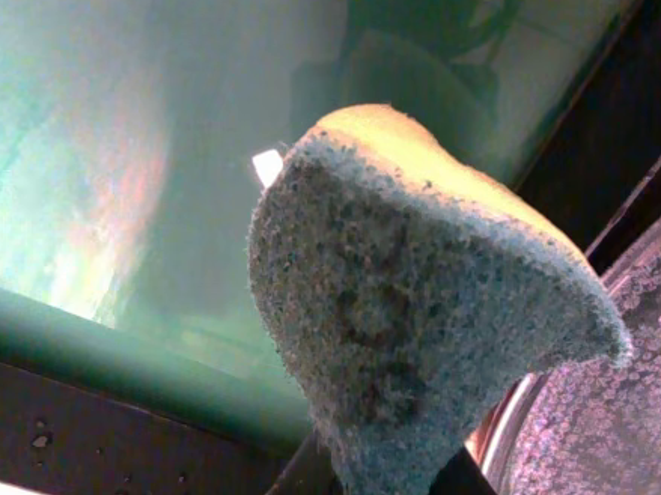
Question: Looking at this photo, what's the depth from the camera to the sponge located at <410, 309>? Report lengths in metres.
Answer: About 0.062 m.

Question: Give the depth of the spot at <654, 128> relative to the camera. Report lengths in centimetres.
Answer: Approximately 8.3 cm.

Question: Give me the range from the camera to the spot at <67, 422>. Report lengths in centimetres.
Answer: Depth: 15.4 cm.

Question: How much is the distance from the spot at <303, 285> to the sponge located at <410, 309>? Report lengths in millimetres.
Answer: The distance is about 15 mm.

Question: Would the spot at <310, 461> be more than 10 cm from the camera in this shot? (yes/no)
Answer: No

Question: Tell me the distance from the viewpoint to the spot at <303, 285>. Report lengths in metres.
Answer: Its depth is about 0.068 m.

